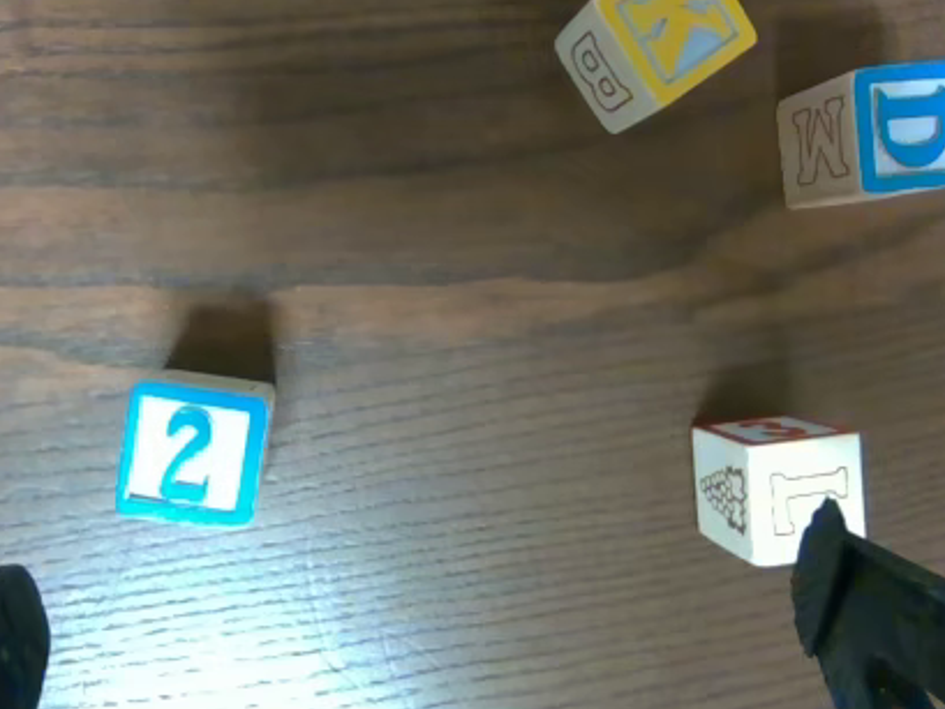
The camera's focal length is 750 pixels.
1. fingertips—the pale cube distance?
(a) 6.5 cm (b) 12.0 cm (c) 1.9 cm (d) 3.6 cm
b
